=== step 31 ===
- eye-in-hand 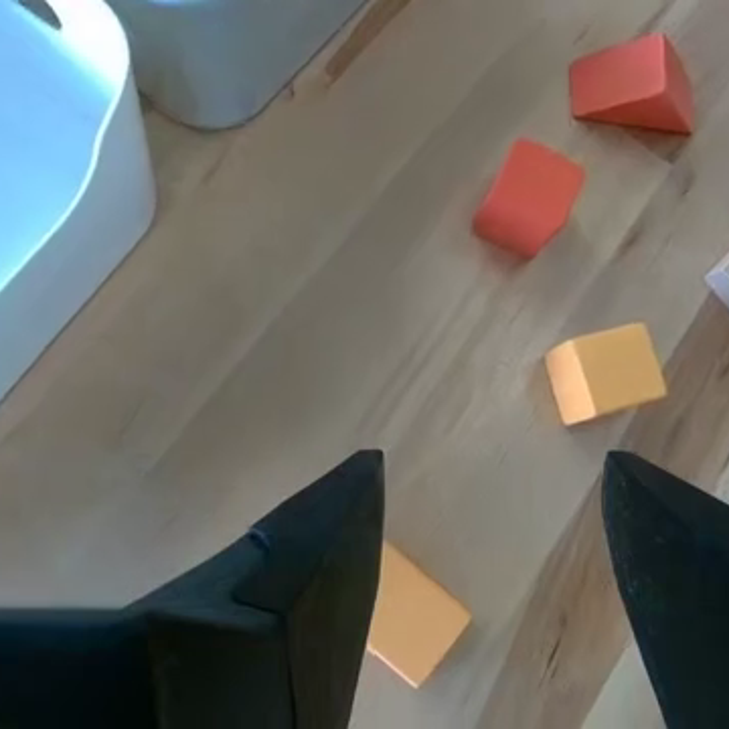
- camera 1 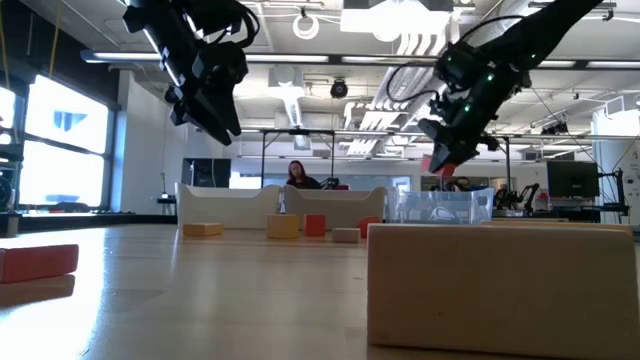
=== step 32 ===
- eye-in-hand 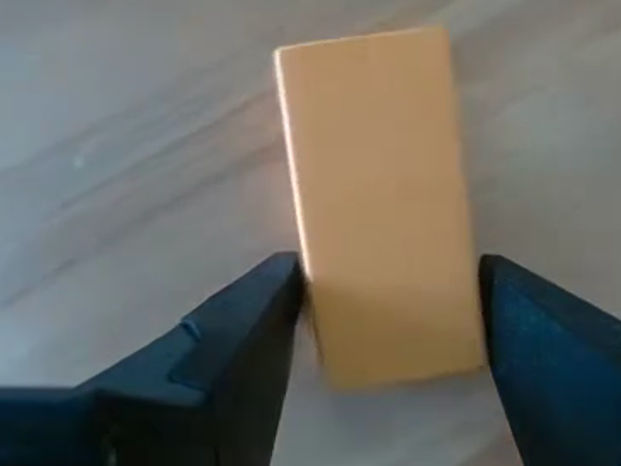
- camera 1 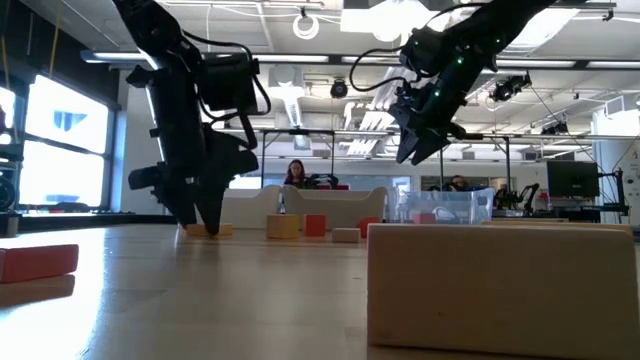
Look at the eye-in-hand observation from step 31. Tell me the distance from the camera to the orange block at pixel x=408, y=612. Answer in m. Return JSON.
{"result_m": 0.220}
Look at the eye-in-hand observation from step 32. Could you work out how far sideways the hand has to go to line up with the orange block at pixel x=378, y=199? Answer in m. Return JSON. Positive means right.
{"right_m": -0.004}
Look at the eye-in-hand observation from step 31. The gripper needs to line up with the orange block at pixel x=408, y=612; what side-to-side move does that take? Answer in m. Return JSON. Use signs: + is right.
{"right_m": -0.023}
